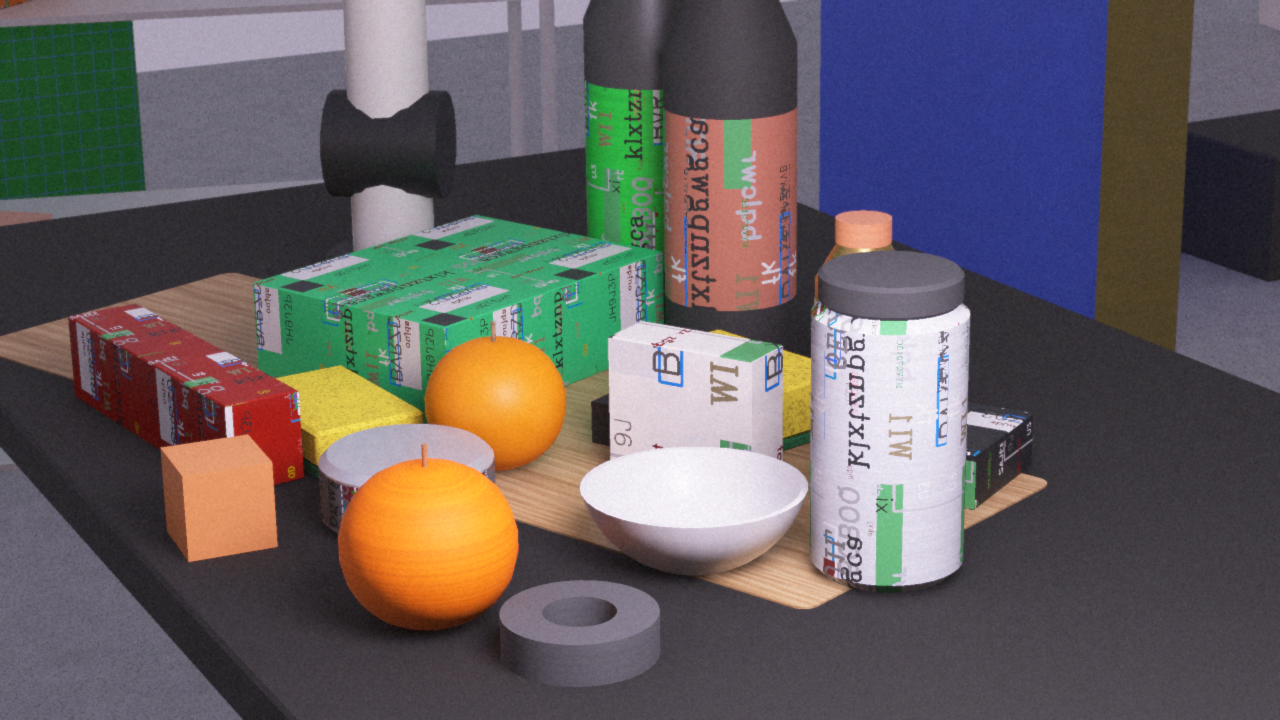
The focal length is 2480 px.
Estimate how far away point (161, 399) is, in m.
1.29
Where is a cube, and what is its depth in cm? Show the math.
Pixel: (219, 497)
Edge pixels: (211, 440), (228, 554)
Span in pixels = √((228 − 211)² + (554 − 440)²) = 115 px
Actual span ≈ 5.7 cm
Depth = focal length × actual span ÷ span in pixels = 2480 × 5.7 ÷ 115 = 122.9 cm
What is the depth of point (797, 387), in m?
1.29
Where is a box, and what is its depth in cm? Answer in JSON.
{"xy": [454, 302], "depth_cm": 135.6}
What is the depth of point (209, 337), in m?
1.50
